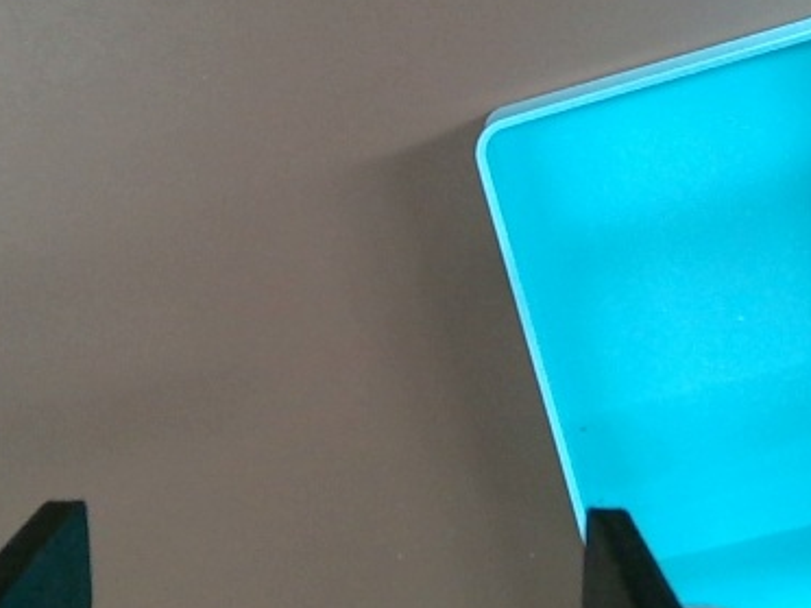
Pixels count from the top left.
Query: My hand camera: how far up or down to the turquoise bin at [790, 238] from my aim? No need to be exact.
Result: 13 millimetres up
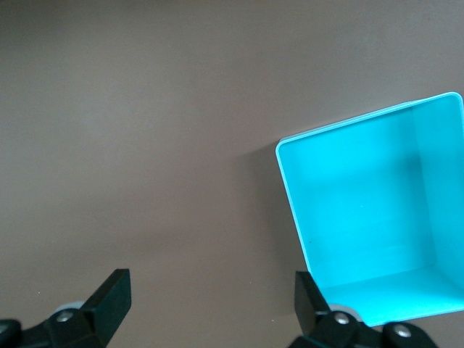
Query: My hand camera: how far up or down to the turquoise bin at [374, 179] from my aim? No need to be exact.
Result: 16 millimetres up
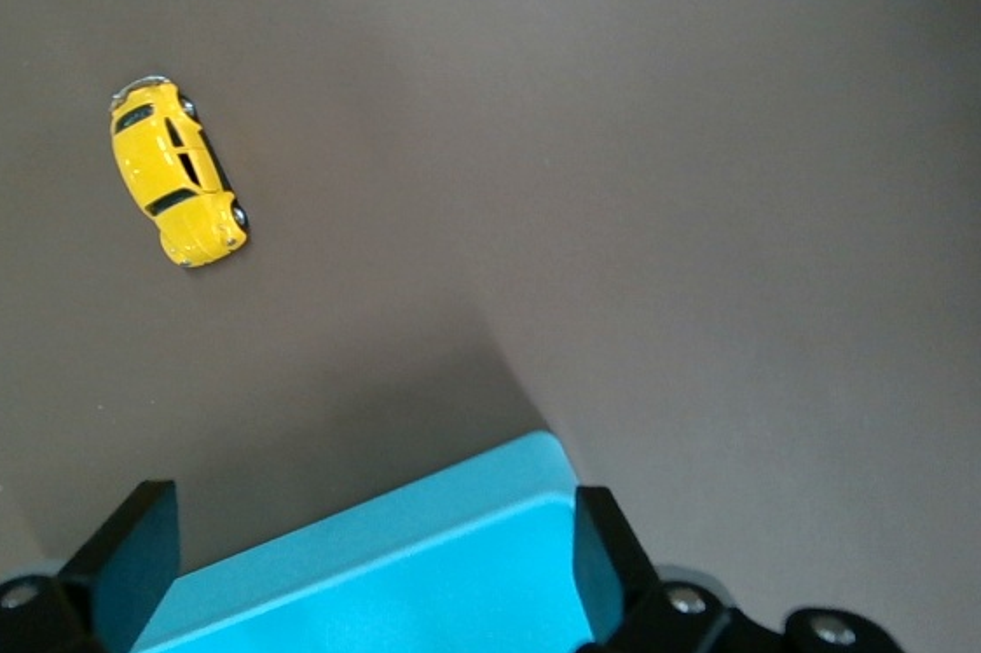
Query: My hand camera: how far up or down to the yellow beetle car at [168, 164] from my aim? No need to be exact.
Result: 84 millimetres up
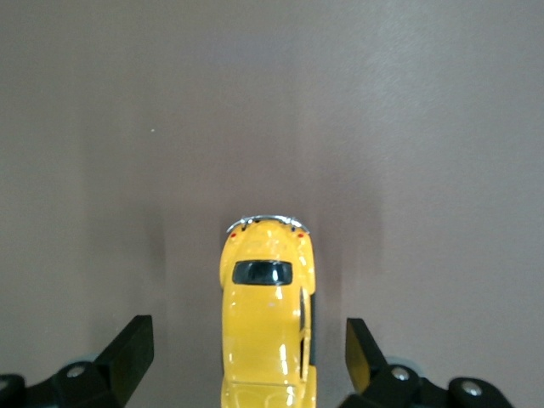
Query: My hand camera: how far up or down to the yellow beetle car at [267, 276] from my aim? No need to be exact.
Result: 33 millimetres up
